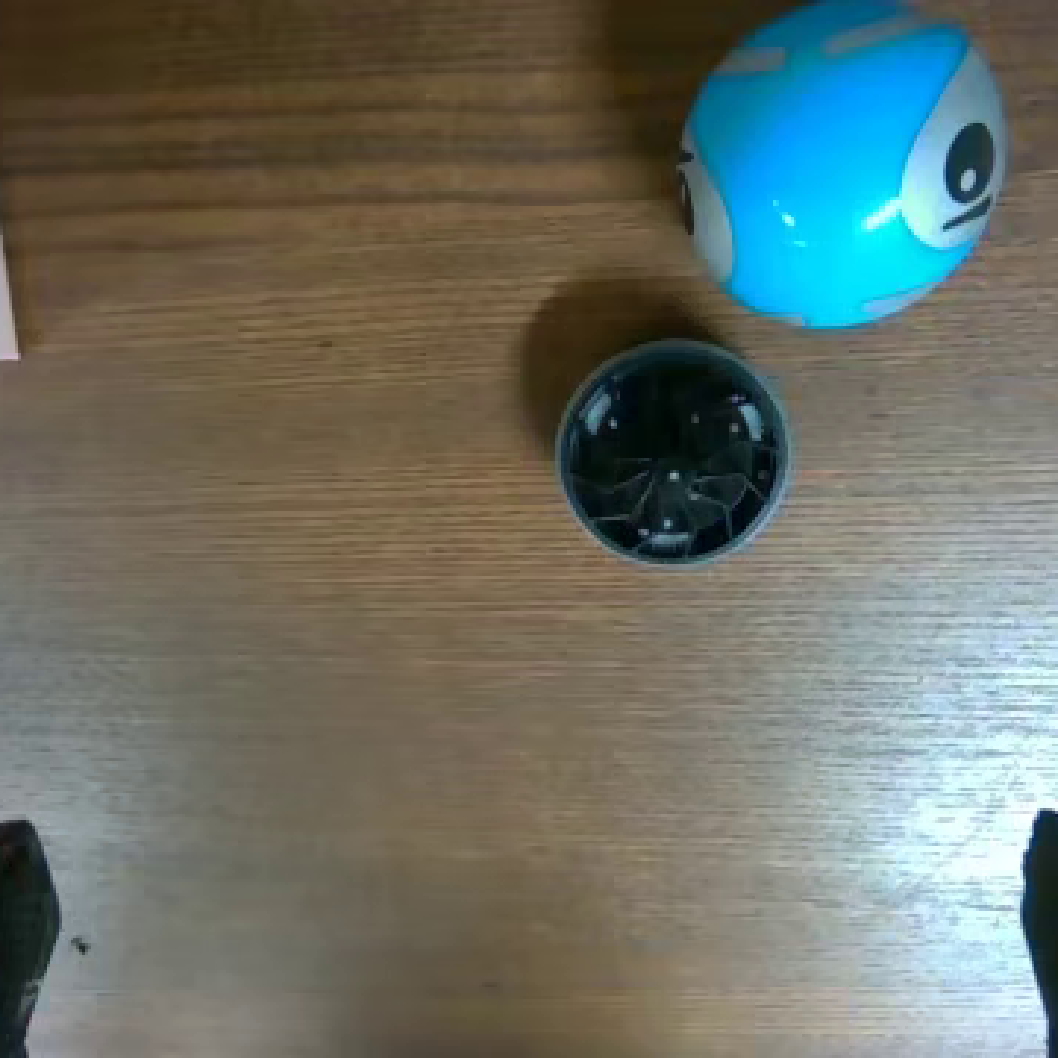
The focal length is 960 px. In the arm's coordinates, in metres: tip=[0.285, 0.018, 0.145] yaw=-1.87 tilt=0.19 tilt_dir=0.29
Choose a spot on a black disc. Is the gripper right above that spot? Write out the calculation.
Black disc: pixel (674, 430)
Going straight down, the gripper lands at: (575, 522)
Error right in the picture ~ 0.021 m
Error up in the picture ~ 0.022 m
Picture right, in the arm's axes = (cos(yaw), sin(yaw)) = (cos(-1.87), sin(-1.87)) = (-0.295, -0.956)
Picture up, in the arm's axes = (-sin(yaw), cos(yaw)) = (0.956, -0.295)
Move = error right * picture right + error up * picture up = 0.021 * (-0.295, -0.956) + 0.022 * (0.956, -0.295) = (0.015, -0.027) m
New position = tip + move = (0.285, 0.018) + (0.015, -0.027) = (0.300, -0.009) m
Length of the move = sqrt(0.015**2 + (-0.027)**2) = 0.031 m
Lined up (within 0.02 m)? 0.031 >= 0.02, so no
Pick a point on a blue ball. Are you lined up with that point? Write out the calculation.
Blue ball: pixel (844, 160)
Going straight down, the gripper lands at: (575, 522)
Error right in the picture ~ 0.047 m
Error up in the picture ~ 0.075 m
Picture right, in the arm's axes = (cos(yaw), sin(yaw)) = (cos(-1.87), sin(-1.87)) = (-0.295, -0.956)
Picture up, in the arm's axes = (-sin(yaw), cos(yaw)) = (0.956, -0.295)
Move = error right * picture right + error up * picture up = 0.047 * (-0.295, -0.956) + 0.075 * (0.956, -0.295) = (0.058, -0.067) m
New position = tip + move = (0.285, 0.018) + (0.058, -0.067) = (0.343, -0.049) m
Length of the move = sqrt(0.058**2 + (-0.067)**2) = 0.089 m
Lined up (within 0.02 m)? 0.089 >= 0.02, so no
